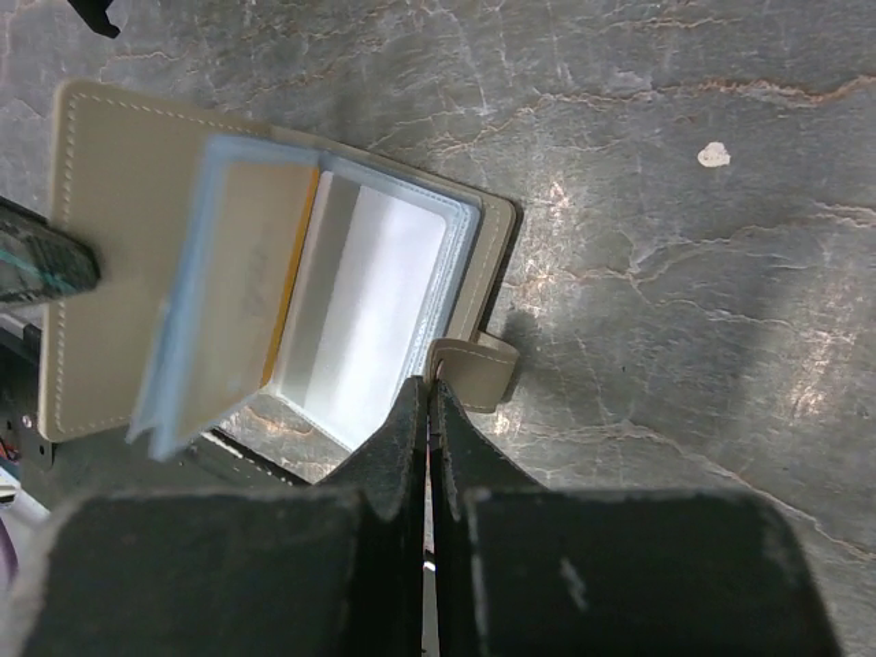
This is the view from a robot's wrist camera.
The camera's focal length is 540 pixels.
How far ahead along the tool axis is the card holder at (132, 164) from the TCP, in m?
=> Around 0.045 m.
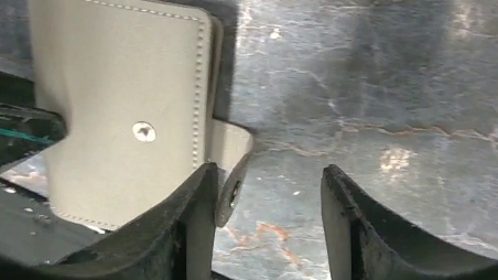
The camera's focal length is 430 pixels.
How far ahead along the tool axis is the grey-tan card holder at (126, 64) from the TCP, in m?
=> Around 0.037 m.
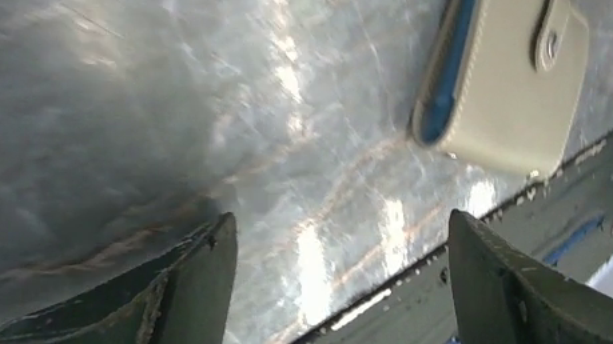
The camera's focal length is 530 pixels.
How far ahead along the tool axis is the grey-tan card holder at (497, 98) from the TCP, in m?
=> Around 0.066 m.
